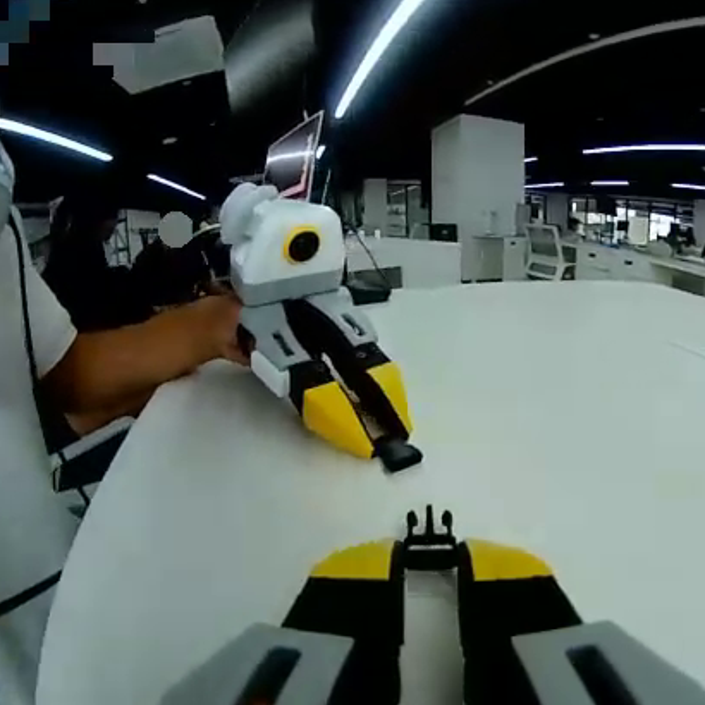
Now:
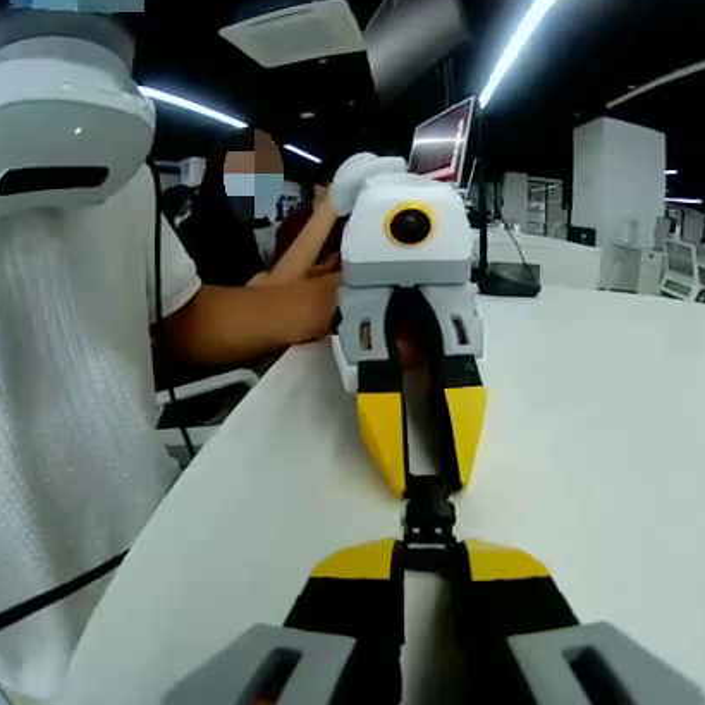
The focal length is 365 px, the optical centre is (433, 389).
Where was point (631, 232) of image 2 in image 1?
[492, 223]
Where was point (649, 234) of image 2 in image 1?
[510, 222]
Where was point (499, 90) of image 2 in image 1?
[355, 101]
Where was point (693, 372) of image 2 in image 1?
[541, 346]
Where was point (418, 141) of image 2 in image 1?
[271, 160]
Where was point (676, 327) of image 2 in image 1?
[527, 307]
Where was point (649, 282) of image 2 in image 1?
[513, 268]
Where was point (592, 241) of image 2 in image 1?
[453, 236]
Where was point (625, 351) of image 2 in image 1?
[470, 338]
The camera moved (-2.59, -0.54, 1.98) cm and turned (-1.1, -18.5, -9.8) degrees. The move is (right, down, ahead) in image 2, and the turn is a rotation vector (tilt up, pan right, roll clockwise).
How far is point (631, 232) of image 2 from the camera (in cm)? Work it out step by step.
Same point in image 1: (492, 223)
Lens distortion: too large to triangulate
Depth by eye ≈ 364.4 cm
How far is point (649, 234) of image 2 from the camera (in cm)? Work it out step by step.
Same point in image 1: (510, 222)
Lens distortion: too large to triangulate
Depth by eye ≈ 361.9 cm
